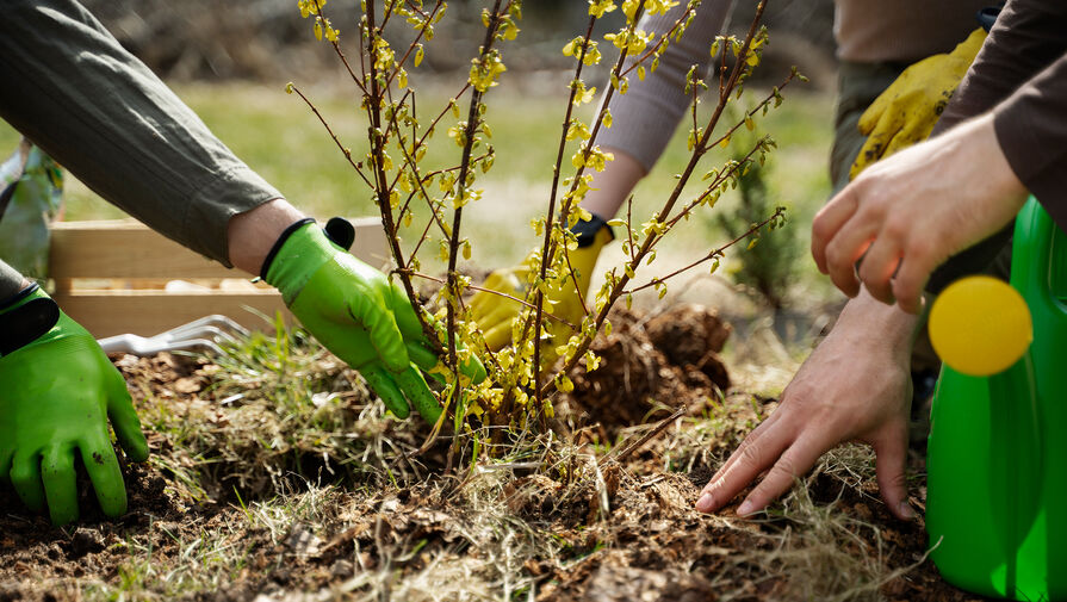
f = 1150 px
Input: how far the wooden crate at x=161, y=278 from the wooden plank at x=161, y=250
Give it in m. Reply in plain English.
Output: Around 0.034 meters.
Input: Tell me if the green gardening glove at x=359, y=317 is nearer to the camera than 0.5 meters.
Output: no
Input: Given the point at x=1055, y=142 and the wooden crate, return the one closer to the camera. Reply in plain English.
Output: The point at x=1055, y=142 is the nearer one.
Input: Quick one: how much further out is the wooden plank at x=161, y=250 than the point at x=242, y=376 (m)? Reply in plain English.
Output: About 0.193 meters further away.
